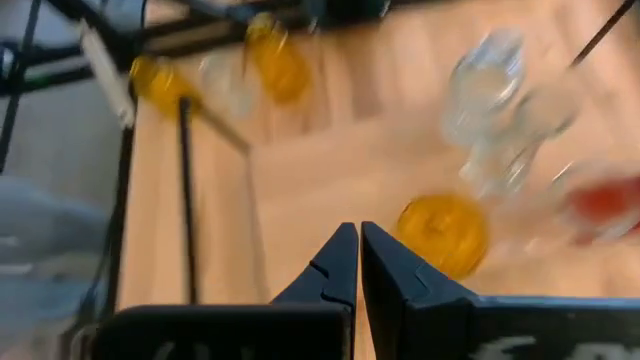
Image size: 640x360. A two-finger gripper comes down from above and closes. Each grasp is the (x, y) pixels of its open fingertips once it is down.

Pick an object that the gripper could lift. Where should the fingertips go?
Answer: [[199, 100], [246, 66]]

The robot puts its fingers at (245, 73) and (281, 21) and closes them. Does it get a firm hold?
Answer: Yes

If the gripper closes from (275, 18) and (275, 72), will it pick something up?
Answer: Yes

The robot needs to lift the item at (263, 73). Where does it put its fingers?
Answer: [[245, 47], [298, 43]]

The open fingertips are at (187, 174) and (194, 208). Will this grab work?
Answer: No

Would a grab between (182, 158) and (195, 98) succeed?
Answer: Yes

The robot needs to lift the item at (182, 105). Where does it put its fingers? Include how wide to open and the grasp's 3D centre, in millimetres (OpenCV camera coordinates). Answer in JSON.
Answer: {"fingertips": [[179, 185], [202, 187]], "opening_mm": 36, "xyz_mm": [-188, 8, 449]}

